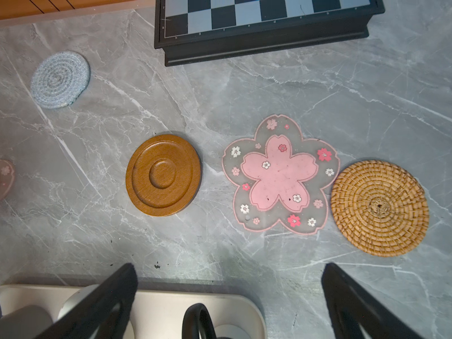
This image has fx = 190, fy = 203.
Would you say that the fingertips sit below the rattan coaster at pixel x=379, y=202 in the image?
Yes.
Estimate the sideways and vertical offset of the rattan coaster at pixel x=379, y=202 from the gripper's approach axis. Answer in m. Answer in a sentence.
The in-plane displacement from the gripper axis to the rattan coaster at pixel x=379, y=202 amounts to 0.186 metres to the right and 0.056 metres down.
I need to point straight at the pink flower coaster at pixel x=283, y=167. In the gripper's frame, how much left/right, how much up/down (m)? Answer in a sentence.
The in-plane displacement from the gripper axis to the pink flower coaster at pixel x=283, y=167 amounts to 0.077 metres to the right and 0.032 metres down.
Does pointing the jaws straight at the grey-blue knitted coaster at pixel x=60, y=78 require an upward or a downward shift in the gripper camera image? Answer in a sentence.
It has to go up to point at the grey-blue knitted coaster at pixel x=60, y=78.
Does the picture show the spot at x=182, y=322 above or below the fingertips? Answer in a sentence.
In the picture, the spot at x=182, y=322 is below the fingertips.
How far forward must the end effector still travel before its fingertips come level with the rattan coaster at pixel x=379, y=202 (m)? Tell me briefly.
0.123 metres in the pointing direction.
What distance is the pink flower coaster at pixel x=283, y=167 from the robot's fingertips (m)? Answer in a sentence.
The gap is 0.186 metres.
